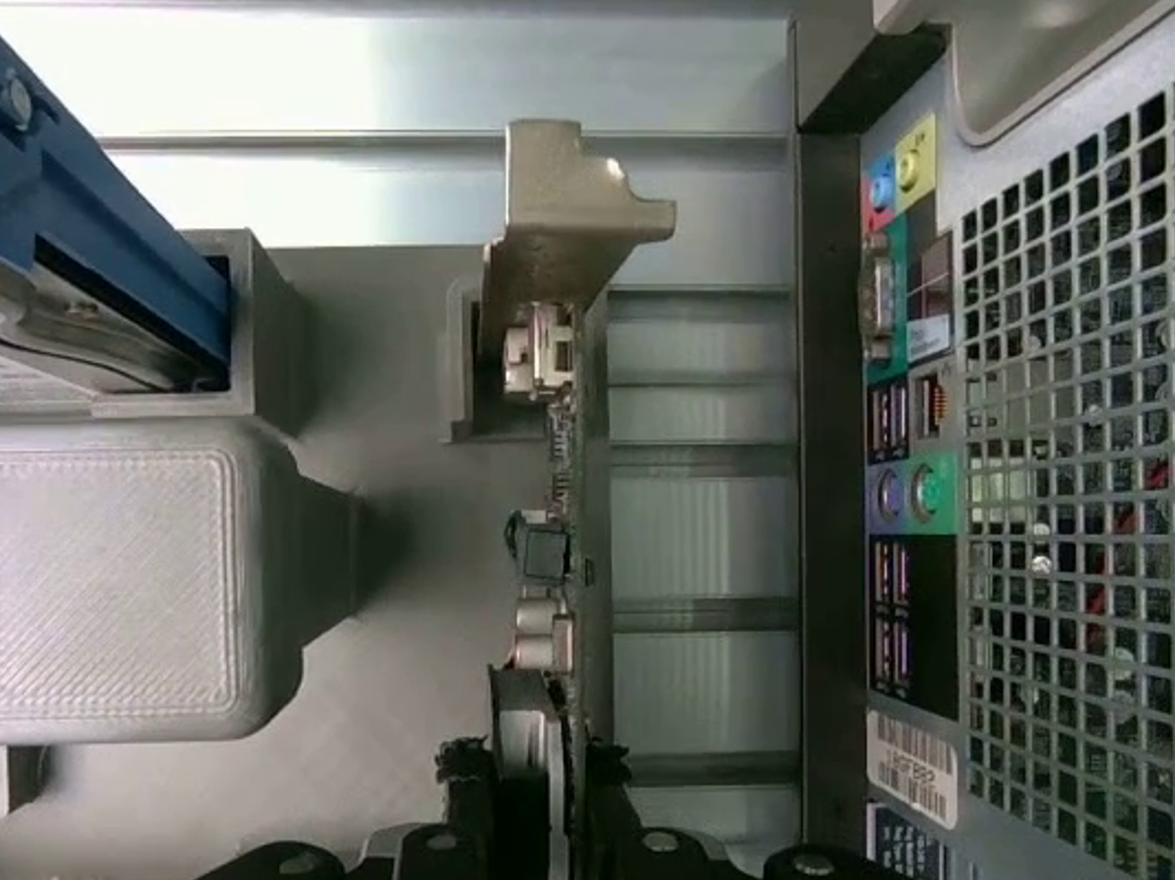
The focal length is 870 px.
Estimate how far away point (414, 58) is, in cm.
21.9
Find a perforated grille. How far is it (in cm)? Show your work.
Position in the image: (1074, 258)
Opposite edges: (1077, 148), (1077, 845)
Size in the image = 845 - 148 = 697 px
Physical size ≈ 11.1 cm
Distance = focal length × physical size / size in the image = 870 × 11.1 / 697 = 13.9 cm
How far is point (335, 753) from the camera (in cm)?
21.9
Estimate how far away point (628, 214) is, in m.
0.099
